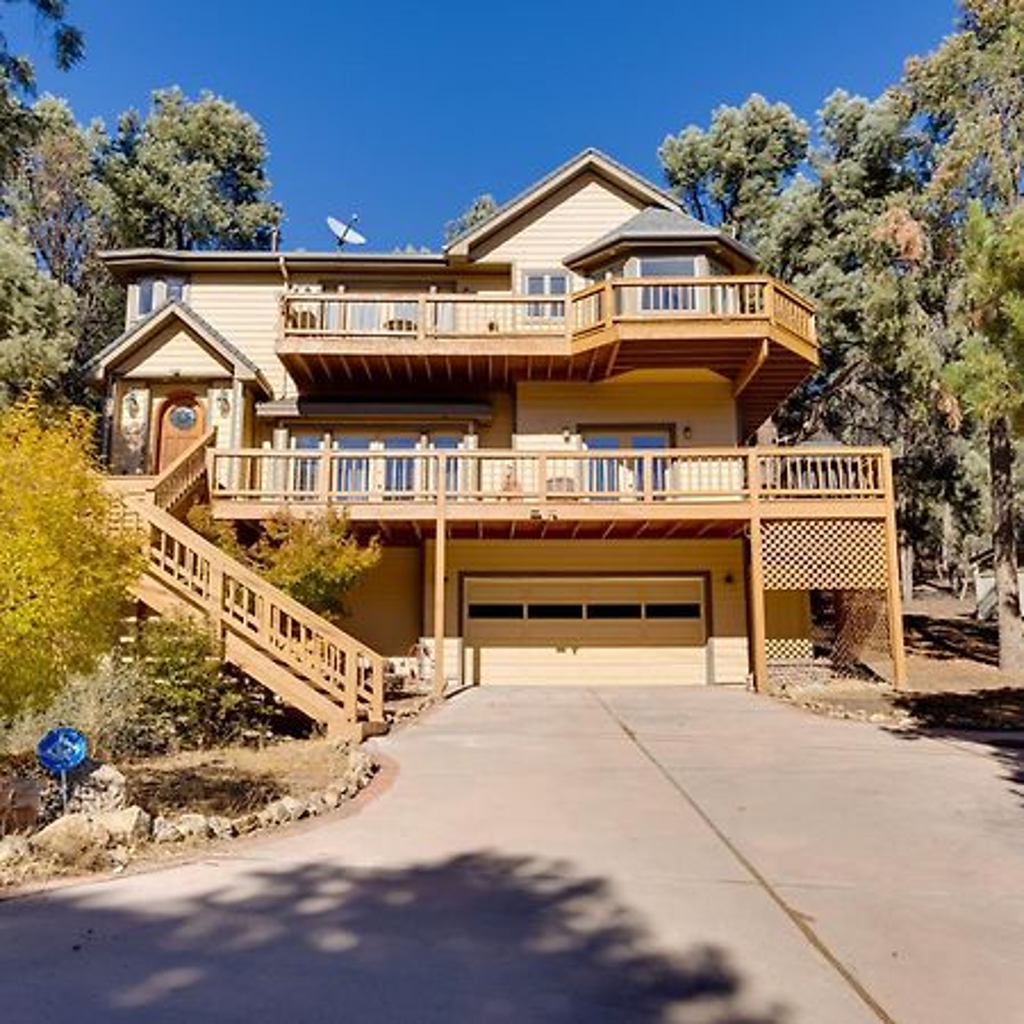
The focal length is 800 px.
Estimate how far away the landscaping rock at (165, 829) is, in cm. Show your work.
Opposite edges: (152, 833), (182, 833)
True size ≈ 19.0 cm
Size in the image = 182 - 152 = 30 px
Distance from the camera = focal length · true size / size in the image = 800 · 19.0 / 30 = 506.7 cm
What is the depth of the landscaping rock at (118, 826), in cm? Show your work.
Opposite edges: (93, 821), (151, 821)
True size ≈ 36.3 cm
Size in the image = 151 - 93 = 58 px
Distance from the camera = focal length · true size / size in the image = 800 · 36.3 / 58 = 500.7 cm
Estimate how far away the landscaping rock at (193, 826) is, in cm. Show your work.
Opposite edges: (176, 826), (209, 826)
True size ≈ 21.6 cm
Size in the image = 209 - 176 = 33 px
Distance from the camera = focal length · true size / size in the image = 800 · 21.6 / 33 = 523.6 cm
